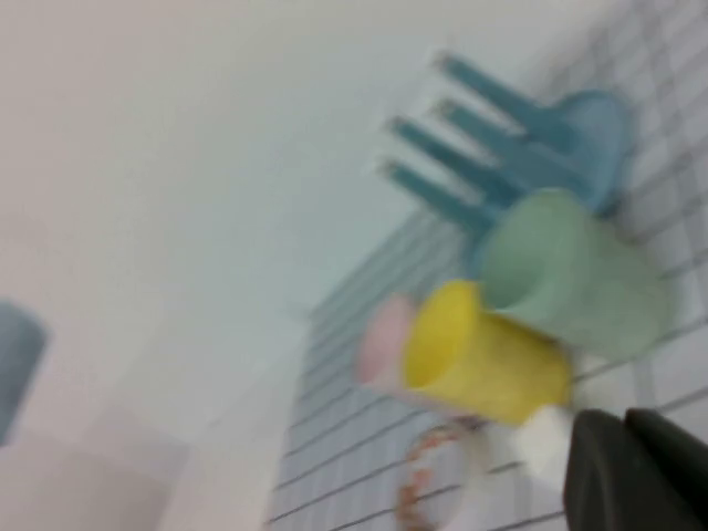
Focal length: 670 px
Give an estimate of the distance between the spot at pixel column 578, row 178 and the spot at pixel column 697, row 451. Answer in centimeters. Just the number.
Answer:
39
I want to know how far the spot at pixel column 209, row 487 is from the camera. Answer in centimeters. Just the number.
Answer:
103
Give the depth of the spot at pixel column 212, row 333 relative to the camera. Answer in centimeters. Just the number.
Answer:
107
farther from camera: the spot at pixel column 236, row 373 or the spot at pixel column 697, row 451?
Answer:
spot at pixel column 236, row 373
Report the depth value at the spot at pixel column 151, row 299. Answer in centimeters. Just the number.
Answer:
103
